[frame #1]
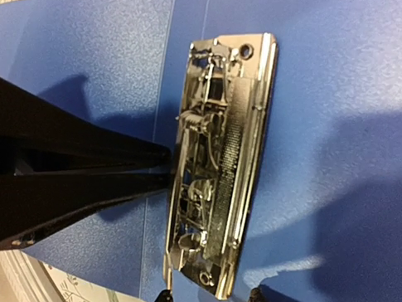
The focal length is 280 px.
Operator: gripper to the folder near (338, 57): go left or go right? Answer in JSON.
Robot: {"estimate": "right"}
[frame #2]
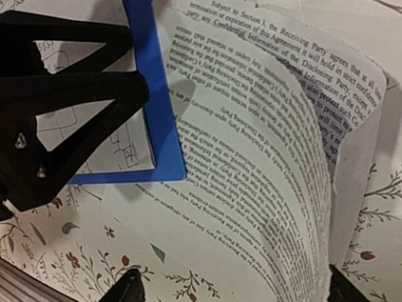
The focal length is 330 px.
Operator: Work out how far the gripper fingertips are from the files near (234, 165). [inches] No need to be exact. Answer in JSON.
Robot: {"estimate_in": 3}
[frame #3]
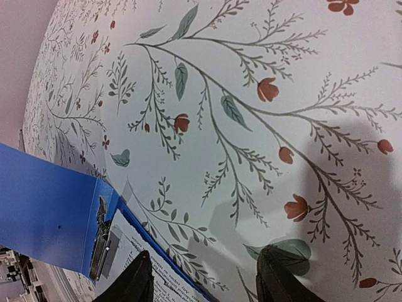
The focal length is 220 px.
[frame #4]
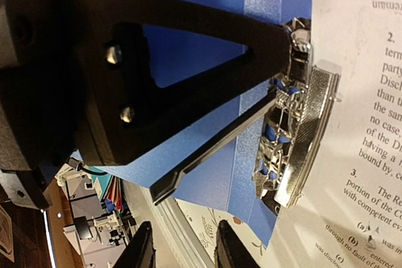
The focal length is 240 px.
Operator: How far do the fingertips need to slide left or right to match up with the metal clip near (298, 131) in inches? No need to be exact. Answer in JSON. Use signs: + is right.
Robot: {"right_in": 2}
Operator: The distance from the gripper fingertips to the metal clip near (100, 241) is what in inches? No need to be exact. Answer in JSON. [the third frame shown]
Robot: {"estimate_in": 5}
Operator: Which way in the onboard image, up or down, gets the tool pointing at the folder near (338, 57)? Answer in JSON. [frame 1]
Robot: {"estimate": "up"}
